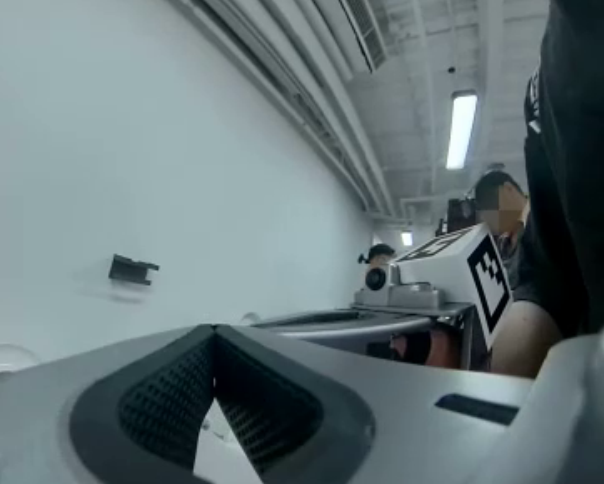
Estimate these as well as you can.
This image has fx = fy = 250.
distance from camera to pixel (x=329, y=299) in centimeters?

288

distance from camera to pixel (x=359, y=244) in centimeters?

397

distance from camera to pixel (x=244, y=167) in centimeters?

148

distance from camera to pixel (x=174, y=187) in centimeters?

102

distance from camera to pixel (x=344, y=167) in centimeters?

286

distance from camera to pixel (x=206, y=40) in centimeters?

113

